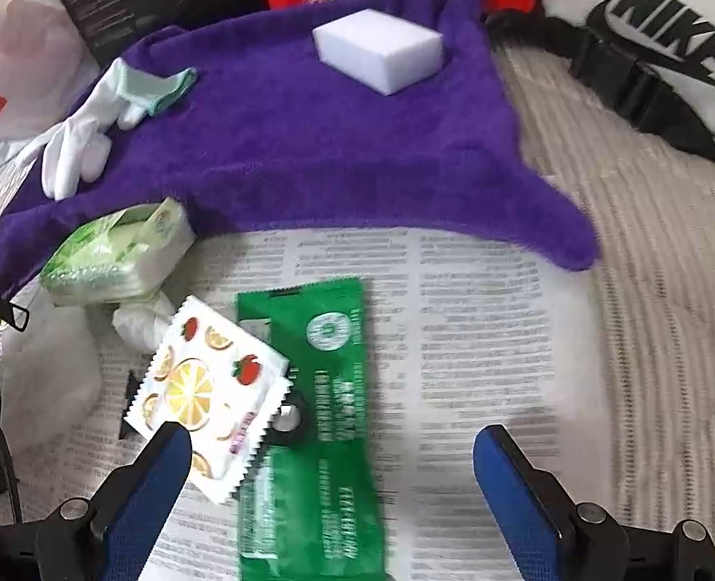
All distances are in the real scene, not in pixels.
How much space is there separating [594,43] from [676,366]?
21.9 cm

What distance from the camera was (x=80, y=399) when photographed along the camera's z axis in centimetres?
16.5

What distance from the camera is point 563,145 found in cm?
20.5

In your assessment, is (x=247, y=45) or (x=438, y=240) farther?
(x=247, y=45)

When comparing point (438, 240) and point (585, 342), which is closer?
point (585, 342)

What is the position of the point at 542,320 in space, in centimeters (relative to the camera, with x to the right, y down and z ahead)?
(7.5, 1.1, 15.1)

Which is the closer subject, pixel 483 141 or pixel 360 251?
pixel 483 141

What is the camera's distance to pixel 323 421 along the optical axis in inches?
5.59

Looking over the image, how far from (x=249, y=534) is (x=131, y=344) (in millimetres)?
100

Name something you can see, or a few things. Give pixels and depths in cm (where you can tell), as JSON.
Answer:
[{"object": "newspaper", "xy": [456, 333], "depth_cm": 15.6}, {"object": "towel", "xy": [312, 150]}, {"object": "green sachet", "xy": [319, 451], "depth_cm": 13.7}, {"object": "fruit-print packet", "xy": [208, 392], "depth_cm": 14.1}]

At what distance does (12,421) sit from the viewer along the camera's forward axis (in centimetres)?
16.4

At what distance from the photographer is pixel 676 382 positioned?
0.430 feet

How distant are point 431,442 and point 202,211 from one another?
150mm

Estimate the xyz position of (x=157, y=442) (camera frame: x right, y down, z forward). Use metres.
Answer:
(-0.051, 0.039, 0.089)

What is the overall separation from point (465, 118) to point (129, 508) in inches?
8.14

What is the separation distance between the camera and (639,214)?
0.574ft

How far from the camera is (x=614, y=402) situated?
133 millimetres

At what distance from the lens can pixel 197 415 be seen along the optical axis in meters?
0.140
